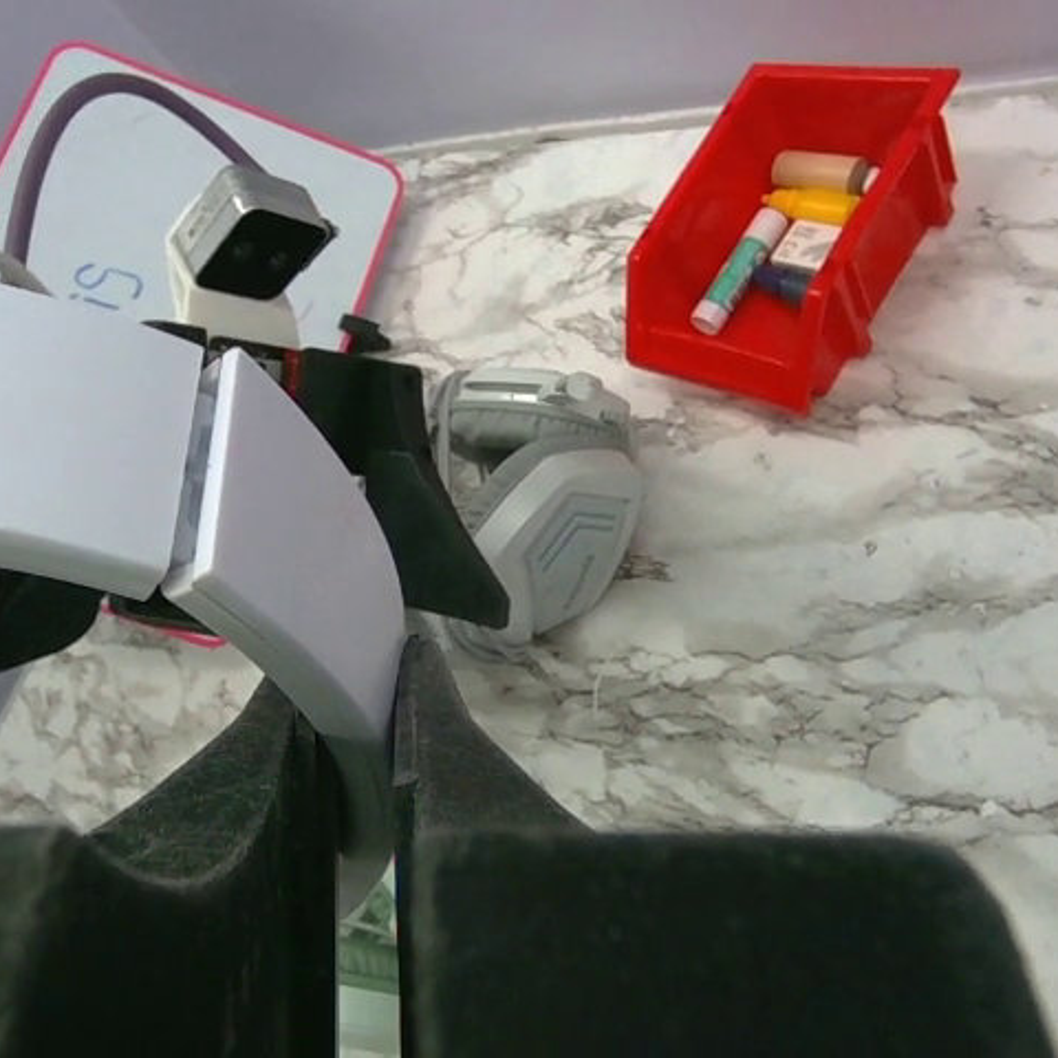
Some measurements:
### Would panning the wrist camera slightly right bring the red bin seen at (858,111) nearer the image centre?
Yes.

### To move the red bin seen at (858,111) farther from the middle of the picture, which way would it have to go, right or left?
Right.

